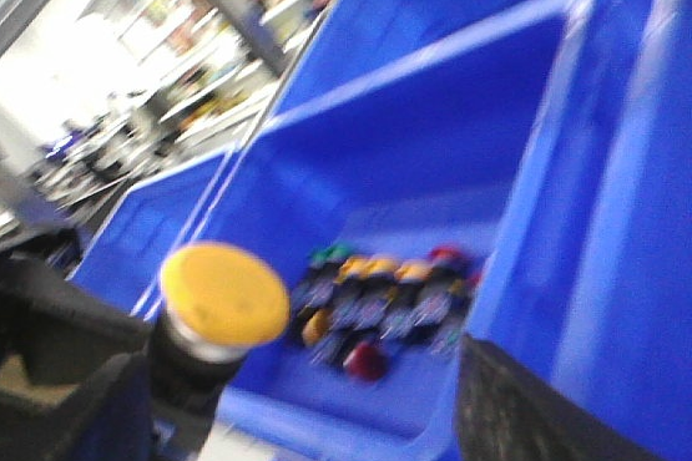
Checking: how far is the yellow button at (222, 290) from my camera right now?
16 centimeters.
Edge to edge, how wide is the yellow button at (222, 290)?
4 centimeters, roughly.
